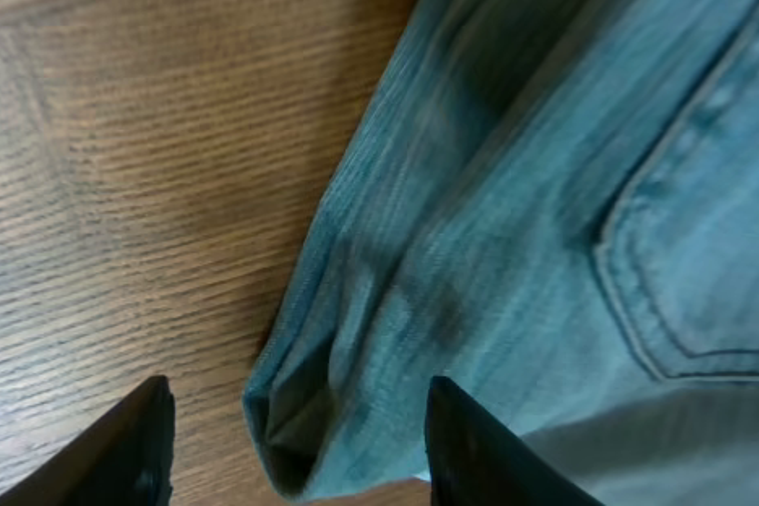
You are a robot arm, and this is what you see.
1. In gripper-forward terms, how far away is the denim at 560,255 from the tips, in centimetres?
4.3 cm
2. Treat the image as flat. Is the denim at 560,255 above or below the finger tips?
above
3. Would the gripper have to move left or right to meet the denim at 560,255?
right
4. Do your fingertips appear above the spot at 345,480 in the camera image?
yes
